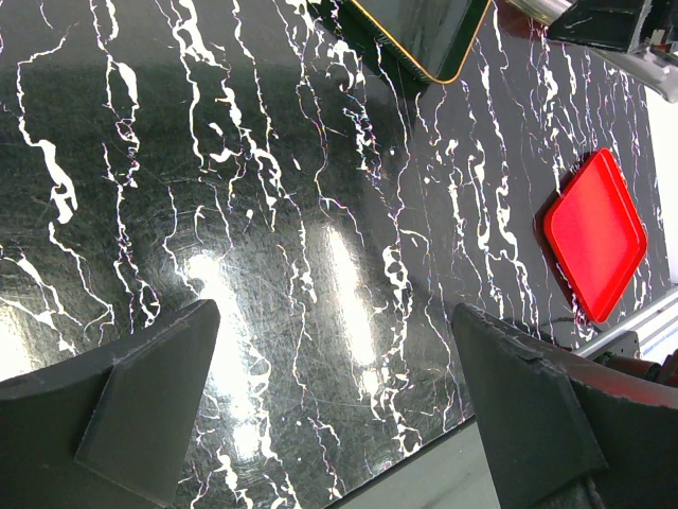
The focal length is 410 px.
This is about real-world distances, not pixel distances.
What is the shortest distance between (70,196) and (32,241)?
0.035m

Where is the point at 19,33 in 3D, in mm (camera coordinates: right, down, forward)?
(-197, -138, 251)

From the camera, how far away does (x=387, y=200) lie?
39.1 centimetres

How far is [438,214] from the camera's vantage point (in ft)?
1.392

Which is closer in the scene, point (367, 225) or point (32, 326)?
point (32, 326)

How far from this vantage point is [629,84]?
63.5 cm

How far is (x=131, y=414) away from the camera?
8.8cm

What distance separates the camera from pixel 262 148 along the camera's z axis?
1.080 ft

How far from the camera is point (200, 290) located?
0.303 m

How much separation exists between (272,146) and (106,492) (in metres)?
0.287

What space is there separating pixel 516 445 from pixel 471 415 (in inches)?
15.05

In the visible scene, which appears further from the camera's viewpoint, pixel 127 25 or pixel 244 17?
pixel 244 17

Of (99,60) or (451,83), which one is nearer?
(99,60)

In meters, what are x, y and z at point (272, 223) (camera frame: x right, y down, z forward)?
(-0.054, -0.028, 0.332)

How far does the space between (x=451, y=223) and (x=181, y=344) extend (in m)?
0.362

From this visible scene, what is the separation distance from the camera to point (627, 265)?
0.614 metres

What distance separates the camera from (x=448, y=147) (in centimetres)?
43.4
